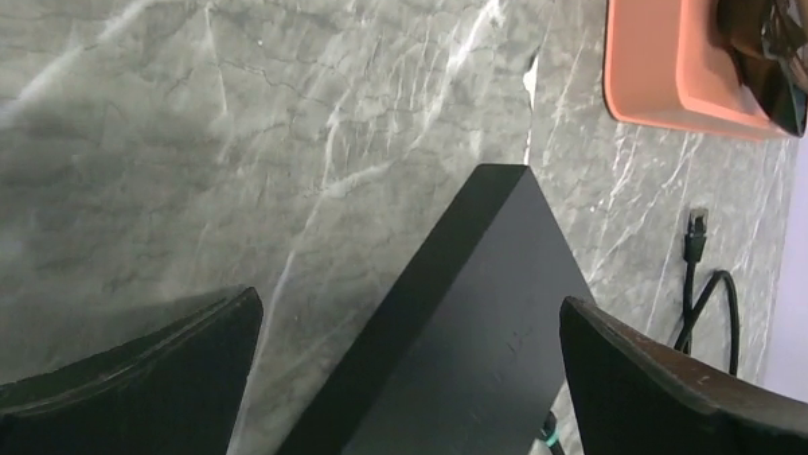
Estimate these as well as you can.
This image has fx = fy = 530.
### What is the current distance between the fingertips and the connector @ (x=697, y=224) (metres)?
It measures 0.326 meters.

